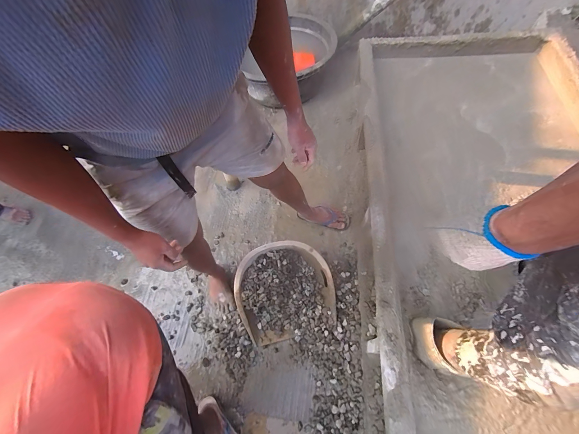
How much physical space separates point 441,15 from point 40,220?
8.681ft

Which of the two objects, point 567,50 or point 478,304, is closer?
point 478,304

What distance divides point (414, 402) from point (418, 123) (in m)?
1.128

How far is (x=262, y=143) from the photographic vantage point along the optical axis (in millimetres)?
707

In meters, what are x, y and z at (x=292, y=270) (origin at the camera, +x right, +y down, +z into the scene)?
(0.012, 0.239, 1.163)

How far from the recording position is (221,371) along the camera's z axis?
1.077 metres

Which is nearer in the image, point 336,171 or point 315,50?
point 336,171

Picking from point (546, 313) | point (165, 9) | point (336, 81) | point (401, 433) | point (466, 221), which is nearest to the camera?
point (165, 9)

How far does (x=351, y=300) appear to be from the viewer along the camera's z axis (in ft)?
3.690

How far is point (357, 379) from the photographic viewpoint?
3.129 ft

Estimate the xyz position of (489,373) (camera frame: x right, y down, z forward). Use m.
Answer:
(0.415, 0.325, 0.540)

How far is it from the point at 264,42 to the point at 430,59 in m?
1.230

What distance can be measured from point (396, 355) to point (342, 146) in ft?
3.593

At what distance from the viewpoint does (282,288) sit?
1.132 metres

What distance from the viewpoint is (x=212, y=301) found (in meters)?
1.201

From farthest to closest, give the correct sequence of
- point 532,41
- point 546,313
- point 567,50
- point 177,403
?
point 532,41 → point 567,50 → point 177,403 → point 546,313

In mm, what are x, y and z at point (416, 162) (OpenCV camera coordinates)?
(548, -234, 1117)

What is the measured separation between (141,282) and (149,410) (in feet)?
2.793

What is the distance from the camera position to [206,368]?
1.083 m

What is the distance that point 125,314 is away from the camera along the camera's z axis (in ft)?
1.661

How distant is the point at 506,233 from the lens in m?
0.270

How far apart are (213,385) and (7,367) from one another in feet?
2.666

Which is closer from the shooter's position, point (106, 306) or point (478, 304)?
point (106, 306)
